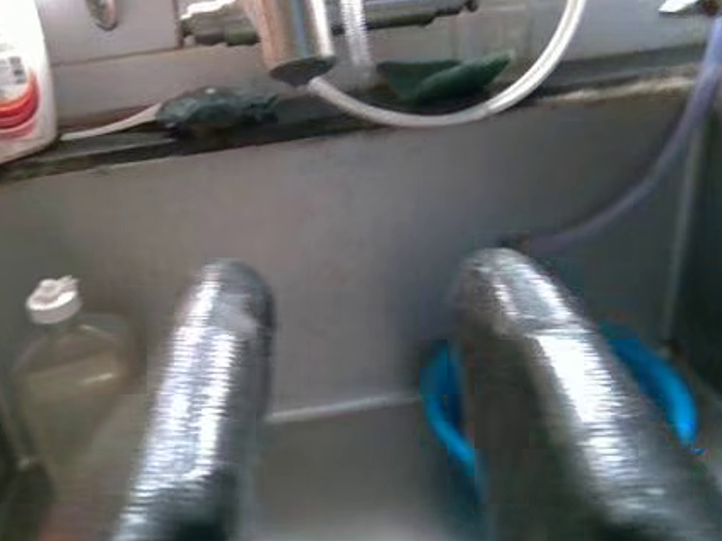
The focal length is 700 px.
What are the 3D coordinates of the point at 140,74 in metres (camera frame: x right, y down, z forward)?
(-0.153, -0.136, 0.458)

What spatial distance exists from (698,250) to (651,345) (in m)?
0.09

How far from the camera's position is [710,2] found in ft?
0.97

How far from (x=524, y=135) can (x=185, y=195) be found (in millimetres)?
227

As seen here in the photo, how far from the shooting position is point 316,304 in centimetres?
48.3

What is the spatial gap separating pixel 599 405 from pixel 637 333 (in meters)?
0.52

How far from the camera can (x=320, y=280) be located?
0.48m

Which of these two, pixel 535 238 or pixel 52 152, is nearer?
pixel 52 152

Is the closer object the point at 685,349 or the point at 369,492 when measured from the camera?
the point at 369,492

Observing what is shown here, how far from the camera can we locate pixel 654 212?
1.646ft

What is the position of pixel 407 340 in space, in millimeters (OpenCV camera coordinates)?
(32, 52, 510)

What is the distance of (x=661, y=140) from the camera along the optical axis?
47.6 cm

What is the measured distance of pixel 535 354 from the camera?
7.2cm

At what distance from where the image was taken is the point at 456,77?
0.42 metres

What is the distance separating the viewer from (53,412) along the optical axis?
41.6 cm

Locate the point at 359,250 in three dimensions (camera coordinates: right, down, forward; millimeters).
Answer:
(-3, -14, 472)

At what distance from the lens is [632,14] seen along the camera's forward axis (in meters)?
0.49

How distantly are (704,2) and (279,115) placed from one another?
0.24 meters

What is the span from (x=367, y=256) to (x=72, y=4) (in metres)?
0.26

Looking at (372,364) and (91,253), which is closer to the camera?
(91,253)

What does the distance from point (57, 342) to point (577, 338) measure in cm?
39.3
